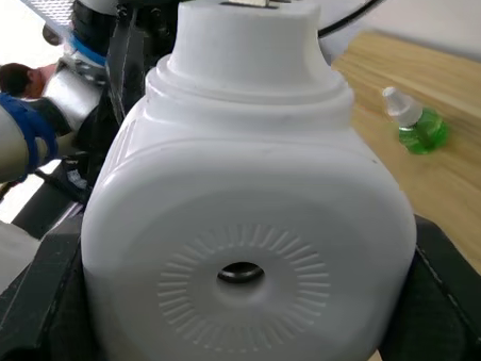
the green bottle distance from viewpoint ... 42 centimeters
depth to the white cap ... 41 centimeters
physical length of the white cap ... 5 centimeters
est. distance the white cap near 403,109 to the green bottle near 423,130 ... 3 centimeters
